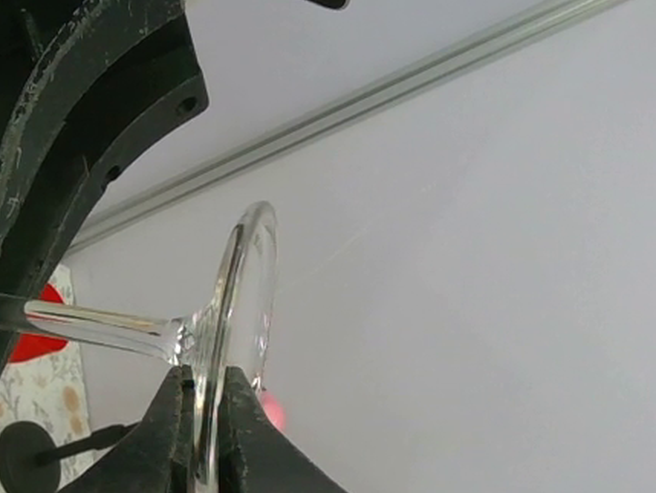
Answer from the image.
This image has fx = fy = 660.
Give me the direct distance from pixel column 323, row 277 to pixel column 438, row 78. I need it in millimetres. Answer in JSON. -> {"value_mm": 317}
Give me the depth of pixel column 612, row 455. I need it in millimetres. Answer in JSON. -> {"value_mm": 753}
Could you estimate how far pixel column 497, row 296 is from the camera, in millimetres? Answer in JSON. -> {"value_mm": 846}
What depth would a depth sensor at the camera report for pixel column 297, row 334, in millimetres? Answer in JSON. -> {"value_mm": 896}
Report the depth value at pixel column 438, row 78. I need it in millimetres. Answer in JSON. -> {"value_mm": 965}
Depth estimate for pixel column 323, row 277, please. I need it in millimetres. Answer in JSON. -> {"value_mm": 915}
